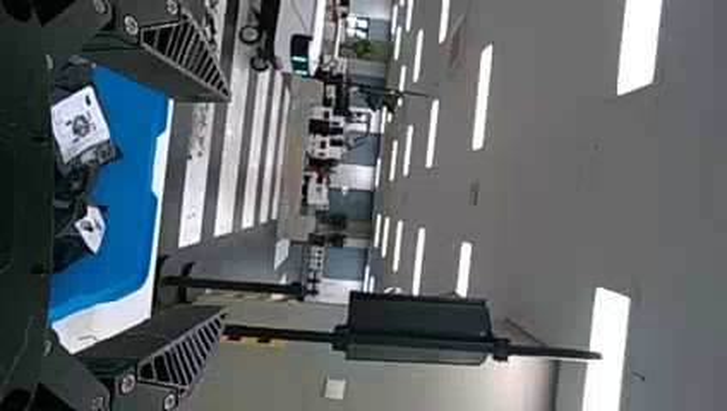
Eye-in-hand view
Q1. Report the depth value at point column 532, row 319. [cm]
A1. 297.0 centimetres

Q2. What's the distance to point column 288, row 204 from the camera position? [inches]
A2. 291.1 inches

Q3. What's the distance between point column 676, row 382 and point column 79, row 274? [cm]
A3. 225.9 centimetres

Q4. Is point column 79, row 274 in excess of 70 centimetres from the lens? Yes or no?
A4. no

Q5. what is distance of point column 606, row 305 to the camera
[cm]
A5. 216.1 centimetres

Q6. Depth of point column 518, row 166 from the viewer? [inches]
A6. 139.0 inches

